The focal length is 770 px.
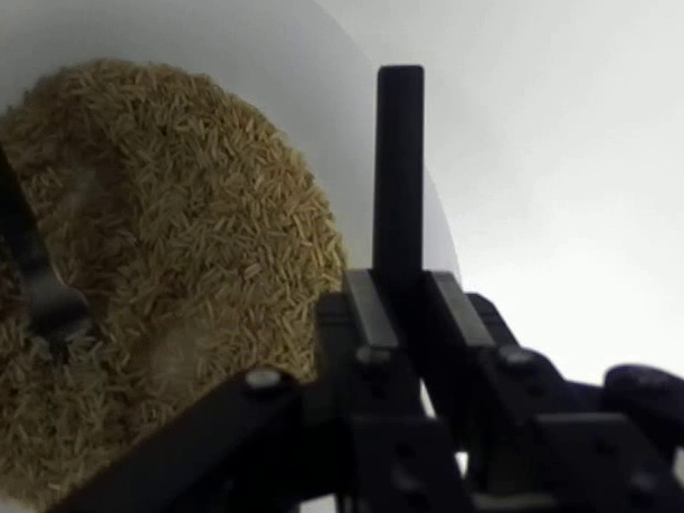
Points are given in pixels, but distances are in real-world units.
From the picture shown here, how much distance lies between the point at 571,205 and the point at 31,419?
22.4cm

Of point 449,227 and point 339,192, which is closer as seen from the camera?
point 339,192

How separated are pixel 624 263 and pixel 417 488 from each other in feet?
0.843

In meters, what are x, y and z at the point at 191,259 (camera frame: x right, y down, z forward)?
(-0.056, 0.001, 0.278)

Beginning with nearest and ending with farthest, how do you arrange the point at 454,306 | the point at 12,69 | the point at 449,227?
the point at 454,306, the point at 12,69, the point at 449,227

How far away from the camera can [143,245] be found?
0.277 m

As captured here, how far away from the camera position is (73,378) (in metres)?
0.267

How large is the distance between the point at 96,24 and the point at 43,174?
5.8 cm

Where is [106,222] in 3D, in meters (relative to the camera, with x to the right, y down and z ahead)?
(-0.088, -0.012, 0.276)

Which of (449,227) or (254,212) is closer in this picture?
(254,212)

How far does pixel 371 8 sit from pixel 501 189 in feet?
0.293

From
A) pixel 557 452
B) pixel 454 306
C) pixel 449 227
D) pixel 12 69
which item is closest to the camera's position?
pixel 557 452

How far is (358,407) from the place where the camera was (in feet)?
0.360

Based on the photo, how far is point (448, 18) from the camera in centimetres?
31.4

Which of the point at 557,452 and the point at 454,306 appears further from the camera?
the point at 454,306

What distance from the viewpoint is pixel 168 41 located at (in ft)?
0.890

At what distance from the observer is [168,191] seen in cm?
27.8

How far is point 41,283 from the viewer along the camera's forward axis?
0.861 ft

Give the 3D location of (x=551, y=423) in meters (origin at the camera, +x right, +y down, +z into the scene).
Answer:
(0.027, 0.022, 0.106)

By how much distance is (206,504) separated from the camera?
0.100 metres

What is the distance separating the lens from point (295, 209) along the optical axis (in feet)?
0.926

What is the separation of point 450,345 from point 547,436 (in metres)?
0.038

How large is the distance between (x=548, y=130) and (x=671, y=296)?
0.084 meters
